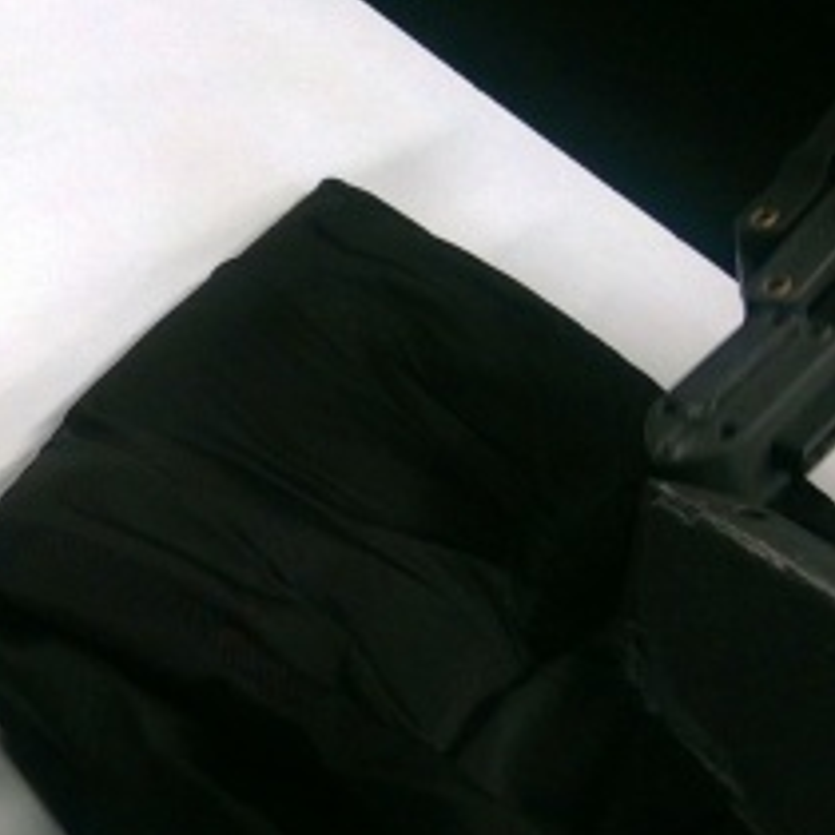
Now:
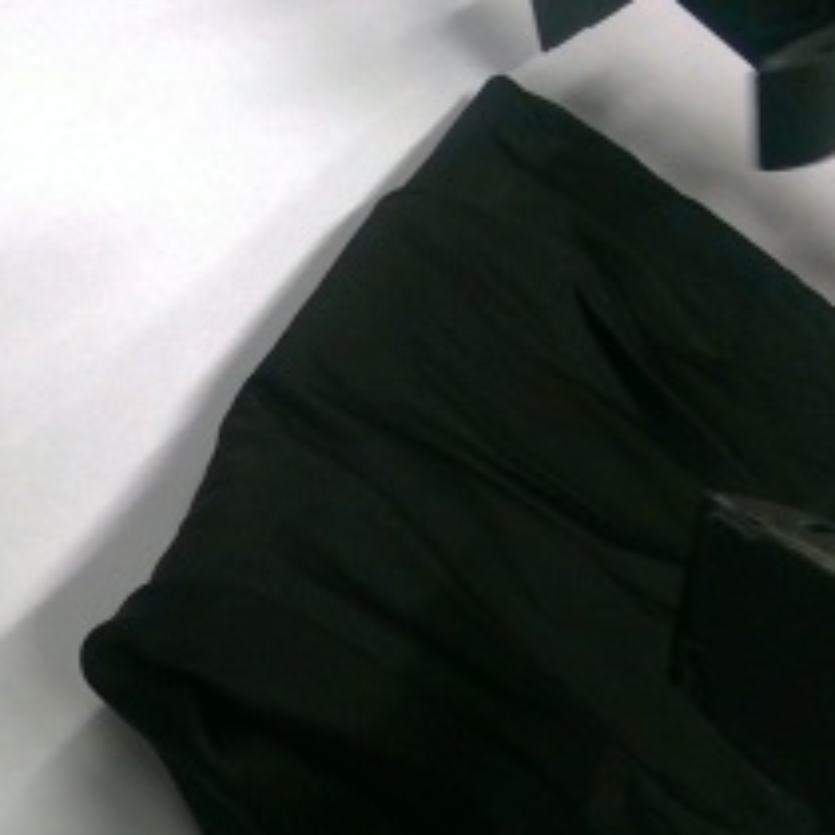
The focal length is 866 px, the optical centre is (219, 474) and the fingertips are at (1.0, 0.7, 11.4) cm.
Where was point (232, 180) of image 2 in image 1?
[92, 261]
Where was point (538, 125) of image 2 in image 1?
[359, 215]
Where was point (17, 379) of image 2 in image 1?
out of view
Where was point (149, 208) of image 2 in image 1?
[18, 284]
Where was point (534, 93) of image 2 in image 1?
[364, 190]
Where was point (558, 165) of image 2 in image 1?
[373, 246]
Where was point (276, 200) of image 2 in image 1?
[129, 276]
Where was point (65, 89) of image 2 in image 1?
out of view
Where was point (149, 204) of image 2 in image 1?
[19, 281]
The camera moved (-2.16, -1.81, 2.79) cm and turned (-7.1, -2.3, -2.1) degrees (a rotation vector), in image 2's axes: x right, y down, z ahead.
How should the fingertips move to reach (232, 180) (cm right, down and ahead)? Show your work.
Match in image 1: (92, 261)
Lens distortion: small
Without the rotation = (92, 261) rotated by (7.1, 2.3, 2.1) degrees = (133, 140)
Shift in x = 133 − 232 = -99 px
Pixels from centre = 133 − 219 = -86 px
Depth = (focal length × move right − pixels from centre × move ahead) ÷ shift = (866 × (-2.16) − (-86) × 2.79) ÷ (-99) = (-1870.56 − (-239.94)) ÷ (-99) = -1630.62 ÷ (-99) = 16.5 cm
Right of the camera = (x − centre x) × depth ÷ focal length = (232 − 219) × 16.5 ÷ 866 = 0.2 cm
Down from the camera = (y − centre y) × depth ÷ focal length = (180 − 474) × 16.5 ÷ 866 = -5.6 cm
Offset = (right, down, depth) − fingertips = (0.2, -5.6, 16.5) − (1.0, 0.7, 11.4) = (-0.8, -6.3, 5.1) cm
Would the fingertips close on that exact spot? no
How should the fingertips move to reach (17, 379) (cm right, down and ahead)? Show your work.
Match in image 1: out of view, so can't triangulate
Depth by eye ≈ 12.4 cm
Right of the camera = (x − centre x) × depth ÷ focal length = (17 − 219) × 12.4 ÷ 866 = -2.9 cm
Down from the camera = (y − centre y) × depth ÷ focal length = (379 − 474) × 12.4 ÷ 866 = -1.4 cm
Offset = (right, down, depth) − fingertips = (-2.9, -1.4, 12.4) − (1.0, 0.7, 11.4) = (-3.9, -2.1, 1.0) cm
Would the fingertips close on that exact spot? no
